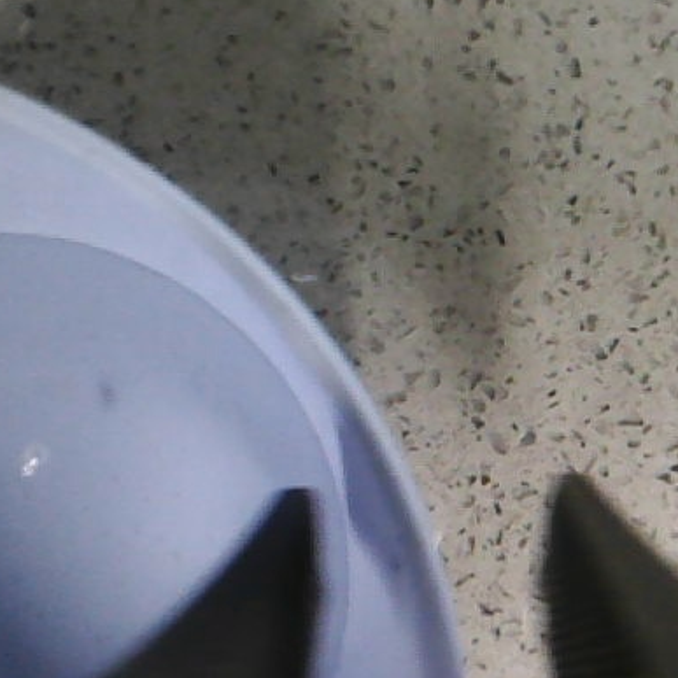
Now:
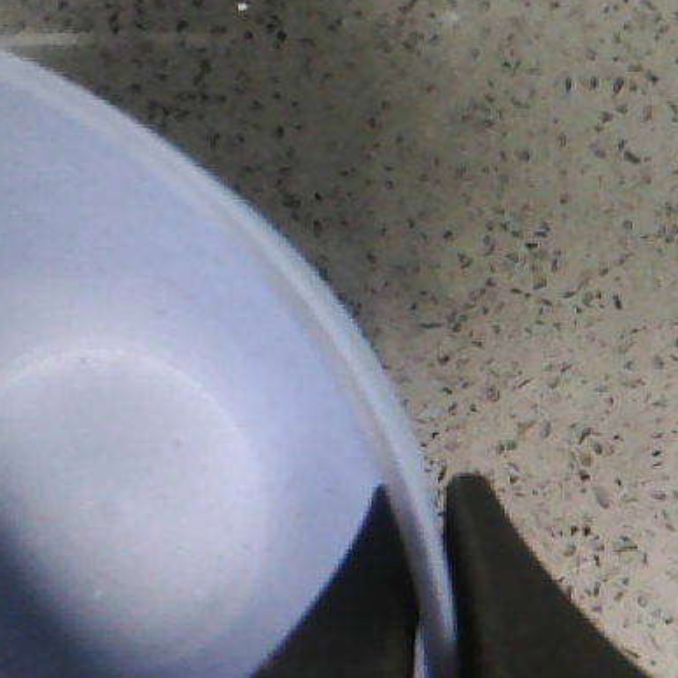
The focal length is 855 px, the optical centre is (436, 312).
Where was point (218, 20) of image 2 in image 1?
out of view
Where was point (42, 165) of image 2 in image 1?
out of view
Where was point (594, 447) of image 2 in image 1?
[487, 392]
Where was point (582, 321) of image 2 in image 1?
[465, 261]
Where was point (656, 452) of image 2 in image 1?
[551, 392]
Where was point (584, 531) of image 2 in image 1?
[482, 480]
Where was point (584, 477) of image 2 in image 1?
[478, 424]
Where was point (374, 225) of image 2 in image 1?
[231, 174]
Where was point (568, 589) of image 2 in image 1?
[470, 541]
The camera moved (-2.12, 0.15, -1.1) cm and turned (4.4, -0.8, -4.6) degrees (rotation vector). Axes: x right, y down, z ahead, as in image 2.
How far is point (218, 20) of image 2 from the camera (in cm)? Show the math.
In image 1: out of view, so can't triangulate
Depth ≈ 17.2 cm
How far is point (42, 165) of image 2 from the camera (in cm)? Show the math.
In image 1: out of view, so can't triangulate
Depth ≈ 11.8 cm
